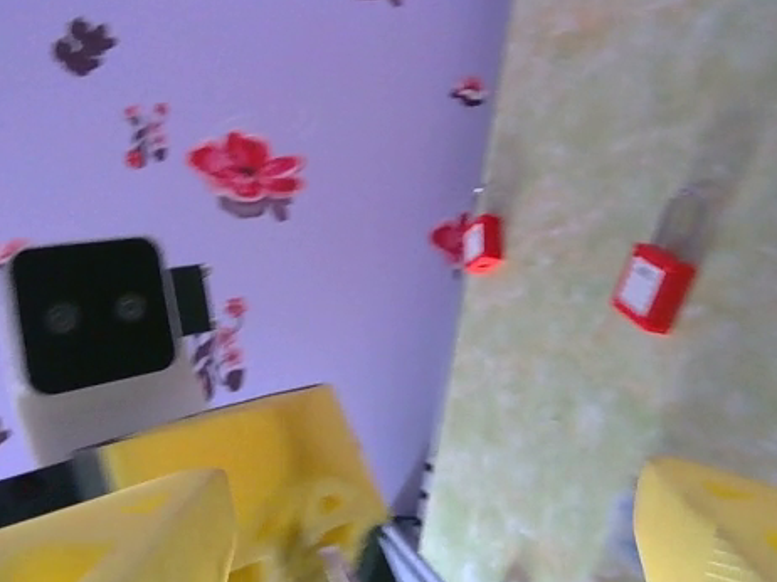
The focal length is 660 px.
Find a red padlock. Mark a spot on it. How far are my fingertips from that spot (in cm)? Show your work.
Where the fingertips would meet: at (434, 495), depth ≈ 9.3 cm
Red padlock: at (655, 283), depth ≈ 39.2 cm
Ahead = object depth - fingertip depth = 39.2 - 9.3 = 29.9 cm
Right of the fingertips ≈ 13.8 cm
Down from the fingertips ≈ -1.0 cm
Distance = √(ahead² + right² + down²) = √(29.9² + 13.8² + (-1.0)²) = 32.9 cm
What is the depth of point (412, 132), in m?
0.752
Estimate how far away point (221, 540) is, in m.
0.089
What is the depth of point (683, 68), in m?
0.433
